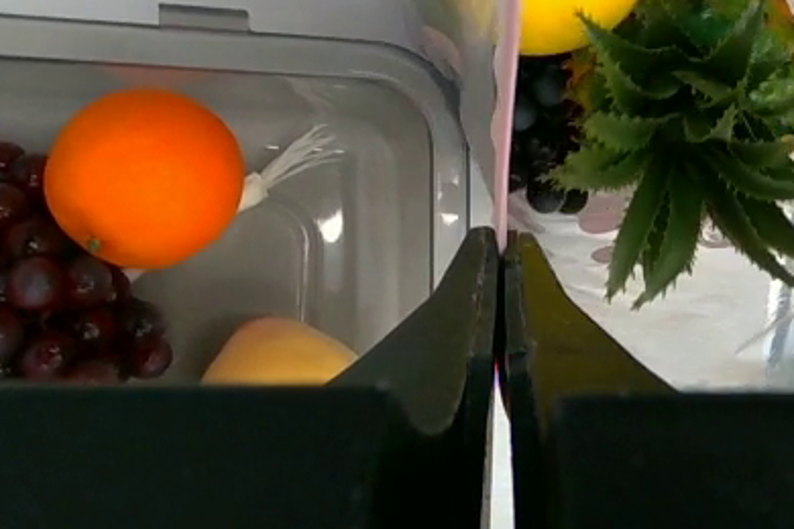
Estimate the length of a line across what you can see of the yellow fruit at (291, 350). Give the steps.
Actual size ≈ 5.4 cm
Endpoints: (222, 350), (351, 350)
Apparent size = 351 − 222 = 129 px
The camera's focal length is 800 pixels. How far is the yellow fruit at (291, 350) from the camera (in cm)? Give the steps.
Depth = focal length × actual size ÷ apparent size = 800 × 5.4 ÷ 129 = 33.5 cm
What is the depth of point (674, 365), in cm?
45.0
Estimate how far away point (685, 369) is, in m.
0.451
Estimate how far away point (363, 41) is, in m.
0.326
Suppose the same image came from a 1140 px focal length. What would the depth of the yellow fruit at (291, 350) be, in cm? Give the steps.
Depth = focal length × actual size ÷ apparent size = 1140 × 5.4 ÷ 129 = 47.7 cm
